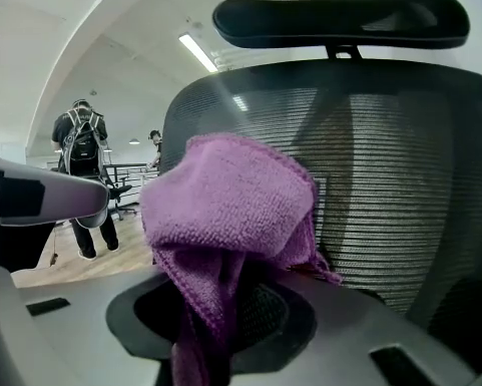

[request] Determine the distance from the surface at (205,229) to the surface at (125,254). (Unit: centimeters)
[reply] 175cm
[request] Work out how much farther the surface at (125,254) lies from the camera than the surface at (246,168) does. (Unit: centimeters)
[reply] 115cm
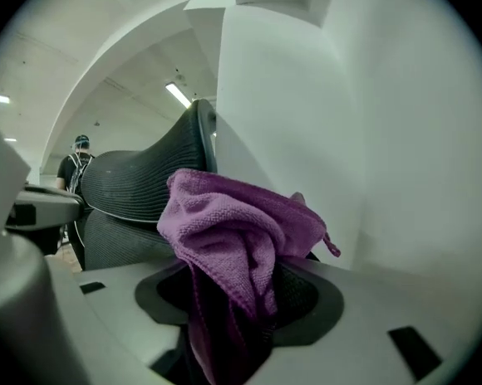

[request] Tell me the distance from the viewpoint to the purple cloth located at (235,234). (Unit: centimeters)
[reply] 7cm
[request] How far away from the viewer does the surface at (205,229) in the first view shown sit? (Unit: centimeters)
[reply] 6cm
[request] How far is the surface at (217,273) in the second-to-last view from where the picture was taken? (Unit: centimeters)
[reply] 7cm
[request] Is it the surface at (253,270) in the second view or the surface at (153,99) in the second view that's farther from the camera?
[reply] the surface at (153,99) in the second view
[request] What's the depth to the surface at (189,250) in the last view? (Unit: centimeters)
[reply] 6cm
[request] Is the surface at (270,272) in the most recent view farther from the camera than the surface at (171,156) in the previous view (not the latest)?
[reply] nope
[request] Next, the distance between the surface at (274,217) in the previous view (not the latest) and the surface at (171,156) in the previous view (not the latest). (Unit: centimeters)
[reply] 13cm
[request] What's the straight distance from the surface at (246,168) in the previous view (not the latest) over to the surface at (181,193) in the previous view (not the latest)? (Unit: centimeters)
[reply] 3cm
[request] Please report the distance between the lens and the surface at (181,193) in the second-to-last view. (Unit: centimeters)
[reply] 7cm
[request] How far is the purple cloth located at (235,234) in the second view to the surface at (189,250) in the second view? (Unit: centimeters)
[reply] 3cm
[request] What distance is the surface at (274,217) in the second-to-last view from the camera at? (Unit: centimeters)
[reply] 6cm
